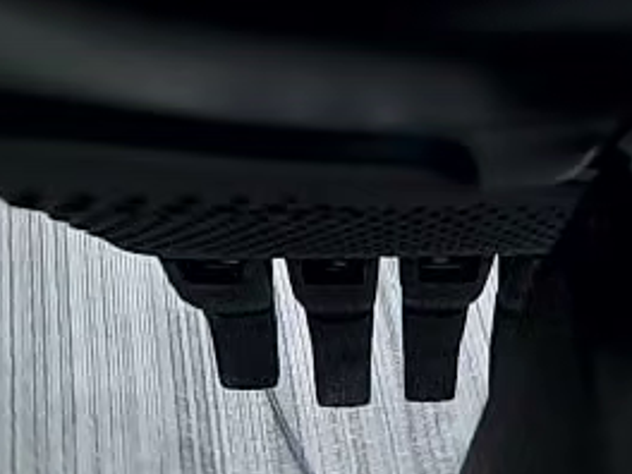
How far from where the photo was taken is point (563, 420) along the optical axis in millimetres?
62

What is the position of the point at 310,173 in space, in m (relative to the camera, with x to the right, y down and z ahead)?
(0.000, -0.005, 0.066)

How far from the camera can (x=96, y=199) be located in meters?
0.08

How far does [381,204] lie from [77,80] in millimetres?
29

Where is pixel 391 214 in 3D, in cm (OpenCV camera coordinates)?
(0.8, -0.2, 7.8)

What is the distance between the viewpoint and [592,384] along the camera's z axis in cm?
6.0

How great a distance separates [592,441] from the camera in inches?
2.34

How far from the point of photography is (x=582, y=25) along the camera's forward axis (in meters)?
0.05

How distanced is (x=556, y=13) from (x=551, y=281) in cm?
2.6

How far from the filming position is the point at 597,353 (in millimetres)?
61

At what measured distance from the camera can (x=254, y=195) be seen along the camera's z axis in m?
0.07

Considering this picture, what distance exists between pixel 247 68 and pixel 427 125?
0.048 feet

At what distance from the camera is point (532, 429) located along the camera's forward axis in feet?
0.21

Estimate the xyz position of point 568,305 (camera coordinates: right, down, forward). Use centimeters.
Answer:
(2.3, 0.6, 6.4)

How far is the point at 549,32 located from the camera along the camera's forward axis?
5.2cm

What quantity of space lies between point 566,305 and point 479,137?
1.7 centimetres
